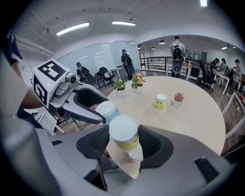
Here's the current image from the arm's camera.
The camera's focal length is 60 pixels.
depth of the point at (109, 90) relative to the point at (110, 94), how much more about 2.01 m
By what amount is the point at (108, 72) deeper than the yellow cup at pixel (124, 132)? about 2.89 m
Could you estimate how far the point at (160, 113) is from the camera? about 0.27 m
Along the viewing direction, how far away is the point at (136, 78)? about 0.41 m
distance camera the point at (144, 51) about 3.98 m
